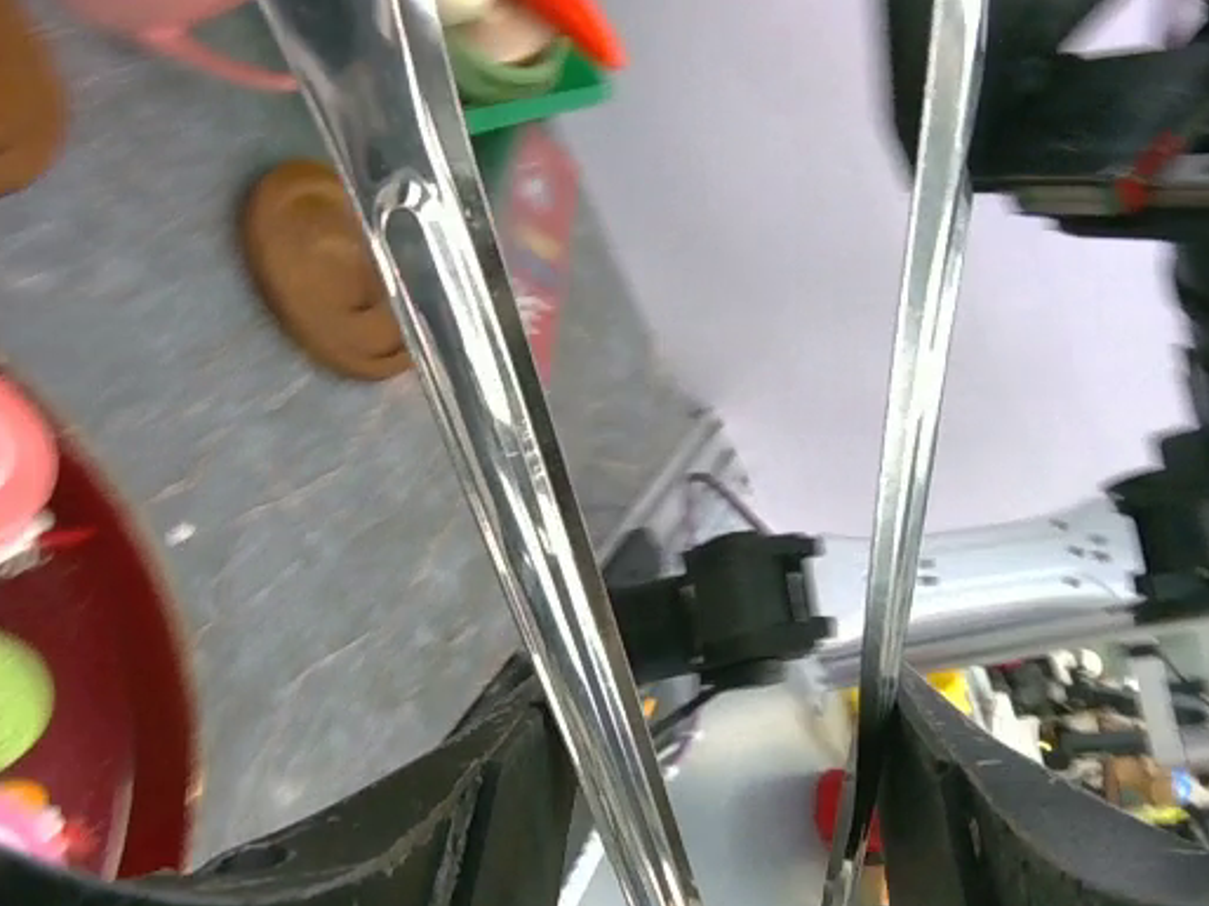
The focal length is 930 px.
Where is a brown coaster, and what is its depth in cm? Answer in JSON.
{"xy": [309, 257], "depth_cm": 43.5}
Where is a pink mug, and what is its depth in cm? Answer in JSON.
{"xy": [168, 31], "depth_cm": 37.2}
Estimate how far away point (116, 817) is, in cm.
30.7
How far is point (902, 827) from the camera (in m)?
0.113
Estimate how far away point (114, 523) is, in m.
0.307
